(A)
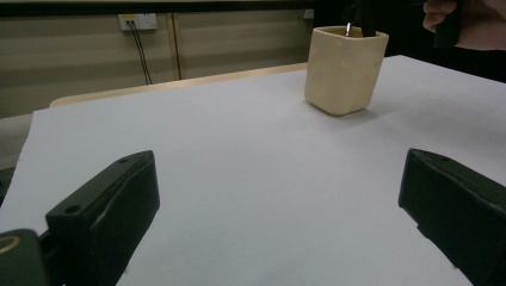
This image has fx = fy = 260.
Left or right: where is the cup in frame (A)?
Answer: right
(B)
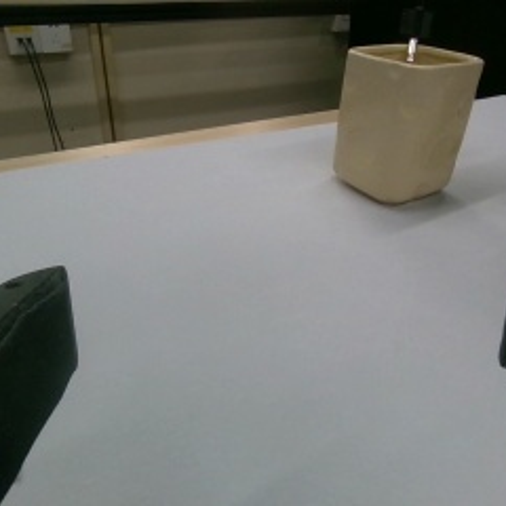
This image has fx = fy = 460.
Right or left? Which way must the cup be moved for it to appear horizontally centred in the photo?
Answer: left
